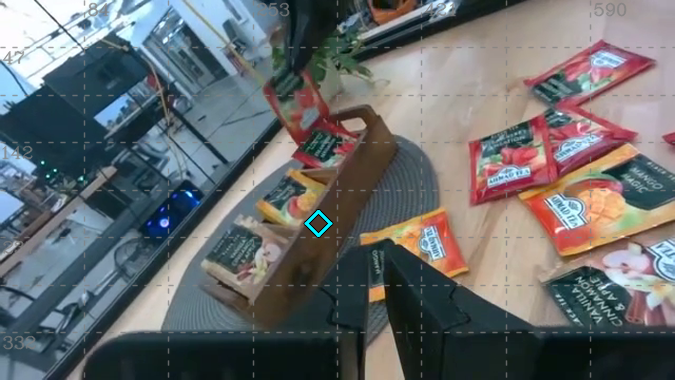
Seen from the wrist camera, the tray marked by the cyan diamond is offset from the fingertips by 31 mm to the left.
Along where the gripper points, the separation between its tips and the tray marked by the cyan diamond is 187 mm.
